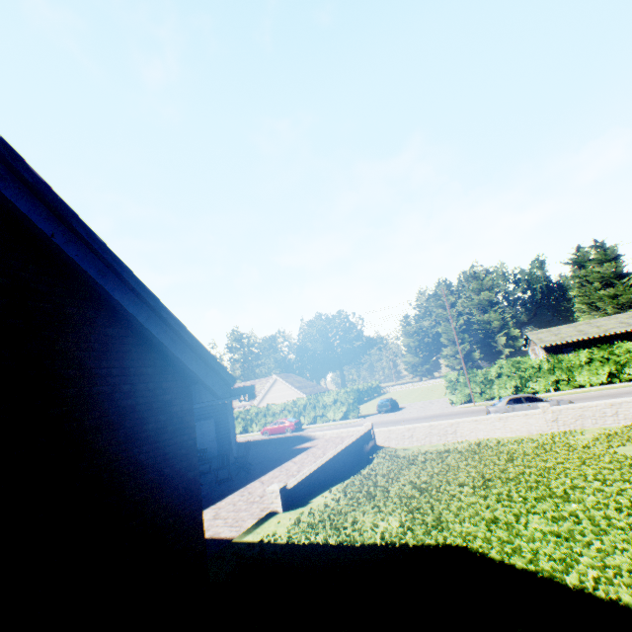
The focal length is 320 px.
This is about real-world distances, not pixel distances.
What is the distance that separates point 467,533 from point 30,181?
791 centimetres

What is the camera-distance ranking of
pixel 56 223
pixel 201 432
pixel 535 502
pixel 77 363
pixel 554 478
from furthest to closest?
pixel 201 432, pixel 554 478, pixel 535 502, pixel 77 363, pixel 56 223

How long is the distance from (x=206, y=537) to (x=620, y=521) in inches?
323

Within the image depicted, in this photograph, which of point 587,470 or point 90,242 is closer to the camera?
point 90,242

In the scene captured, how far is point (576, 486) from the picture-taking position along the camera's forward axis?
7.01m

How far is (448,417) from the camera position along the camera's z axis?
2697cm

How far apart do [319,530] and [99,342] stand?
6256mm

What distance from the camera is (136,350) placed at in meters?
3.91

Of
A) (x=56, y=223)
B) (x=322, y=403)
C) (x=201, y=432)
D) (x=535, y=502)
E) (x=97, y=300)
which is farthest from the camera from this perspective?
(x=322, y=403)

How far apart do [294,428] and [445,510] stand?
97.9 feet

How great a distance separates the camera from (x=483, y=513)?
6633 millimetres

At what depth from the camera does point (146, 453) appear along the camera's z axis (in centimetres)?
369

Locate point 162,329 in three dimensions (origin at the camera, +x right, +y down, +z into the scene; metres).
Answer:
(-1.79, 0.16, 3.69)

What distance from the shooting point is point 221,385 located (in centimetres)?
435

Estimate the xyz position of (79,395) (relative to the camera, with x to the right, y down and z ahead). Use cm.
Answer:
(-240, 81, 321)

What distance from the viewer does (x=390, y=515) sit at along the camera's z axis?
7.29m

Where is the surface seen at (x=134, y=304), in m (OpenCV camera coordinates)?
(-1.98, -0.12, 3.45)

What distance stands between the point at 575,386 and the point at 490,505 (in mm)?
32862

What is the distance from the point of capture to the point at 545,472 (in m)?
8.41

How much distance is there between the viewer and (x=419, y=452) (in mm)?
16969

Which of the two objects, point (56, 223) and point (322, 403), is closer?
point (56, 223)

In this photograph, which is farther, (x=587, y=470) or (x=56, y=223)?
(x=587, y=470)

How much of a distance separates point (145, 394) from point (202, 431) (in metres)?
17.6
